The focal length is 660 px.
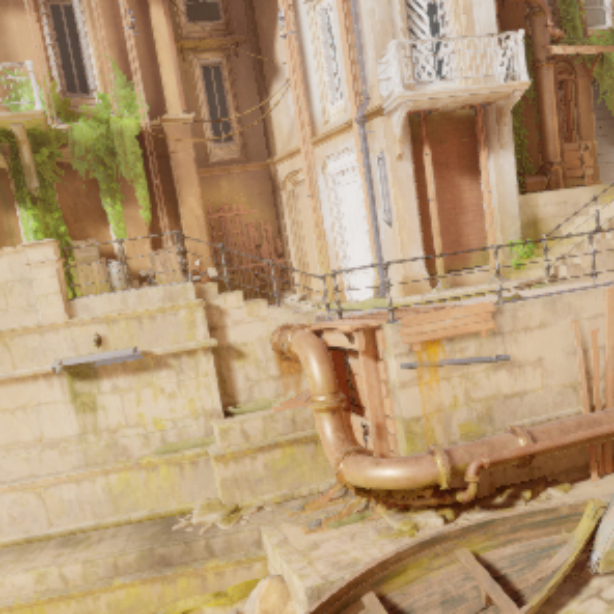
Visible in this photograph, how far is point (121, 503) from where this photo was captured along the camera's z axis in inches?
511

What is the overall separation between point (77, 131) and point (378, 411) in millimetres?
11805

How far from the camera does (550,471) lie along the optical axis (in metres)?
11.5

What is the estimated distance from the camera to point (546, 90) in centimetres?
1989

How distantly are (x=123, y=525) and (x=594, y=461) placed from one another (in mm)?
9021

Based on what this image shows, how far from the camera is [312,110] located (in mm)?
19639

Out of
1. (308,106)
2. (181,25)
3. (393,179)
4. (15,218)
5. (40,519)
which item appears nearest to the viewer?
(40,519)

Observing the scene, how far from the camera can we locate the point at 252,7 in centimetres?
2143

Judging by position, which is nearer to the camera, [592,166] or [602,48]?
[602,48]

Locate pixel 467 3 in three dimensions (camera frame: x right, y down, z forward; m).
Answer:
(3.97, -7.30, 17.44)

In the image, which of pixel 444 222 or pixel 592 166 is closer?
pixel 444 222

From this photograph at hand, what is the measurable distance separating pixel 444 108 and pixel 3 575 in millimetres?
14155

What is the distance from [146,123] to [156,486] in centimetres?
1050

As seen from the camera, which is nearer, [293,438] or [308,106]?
[293,438]

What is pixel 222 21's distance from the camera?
21.8 meters

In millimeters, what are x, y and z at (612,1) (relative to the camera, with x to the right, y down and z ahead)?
(9708, -9477, 22399)

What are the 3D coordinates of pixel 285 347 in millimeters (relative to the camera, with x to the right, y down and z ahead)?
(-412, 846, 12757)

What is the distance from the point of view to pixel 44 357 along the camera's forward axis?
13023mm

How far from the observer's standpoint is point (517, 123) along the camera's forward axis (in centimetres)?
1986

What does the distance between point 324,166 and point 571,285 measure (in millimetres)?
8083

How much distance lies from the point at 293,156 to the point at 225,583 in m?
13.0

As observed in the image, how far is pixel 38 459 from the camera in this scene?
42.4 feet

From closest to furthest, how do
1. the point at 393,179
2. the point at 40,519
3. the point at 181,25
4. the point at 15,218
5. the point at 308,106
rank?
the point at 40,519 → the point at 393,179 → the point at 15,218 → the point at 308,106 → the point at 181,25
